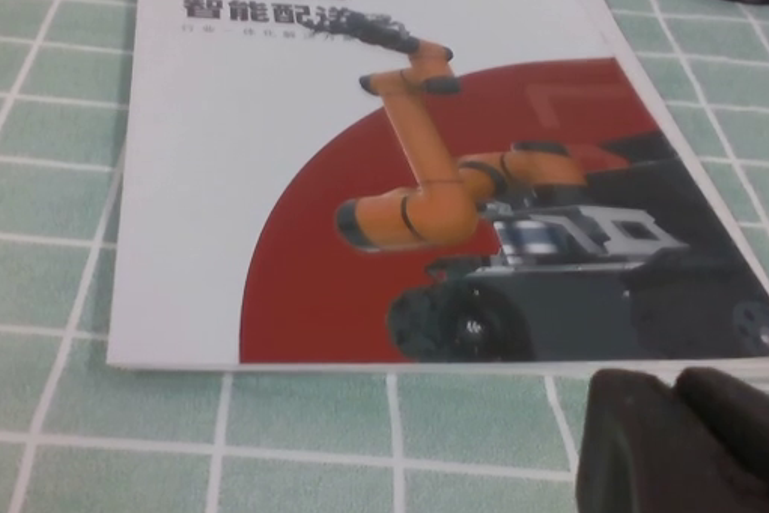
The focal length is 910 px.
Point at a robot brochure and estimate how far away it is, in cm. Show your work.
Position in the image: (407, 154)
Edge pixels: (126, 146), (698, 163)
Apparent span = sqrt((698 - 126)^2 + (163 - 146)^2) = 572 px
True span ≈ 22.6 cm
Depth = focal length * true span / apparent span = 910 * 22.6 / 572 = 36.0 cm
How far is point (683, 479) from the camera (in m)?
0.083
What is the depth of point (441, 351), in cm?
28.0
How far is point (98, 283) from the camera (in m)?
0.290
